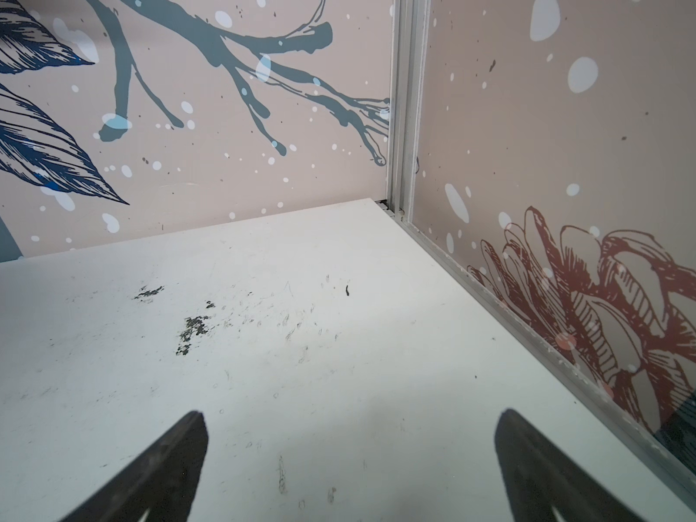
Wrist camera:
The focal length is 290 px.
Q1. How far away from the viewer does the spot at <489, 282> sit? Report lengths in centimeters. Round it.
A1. roughly 38 cm

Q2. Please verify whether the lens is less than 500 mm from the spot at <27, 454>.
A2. yes

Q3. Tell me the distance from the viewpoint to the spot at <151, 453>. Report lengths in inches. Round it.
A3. roughly 3 in

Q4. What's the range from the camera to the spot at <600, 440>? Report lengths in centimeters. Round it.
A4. roughly 20 cm

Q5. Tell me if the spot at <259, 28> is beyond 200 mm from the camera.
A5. yes

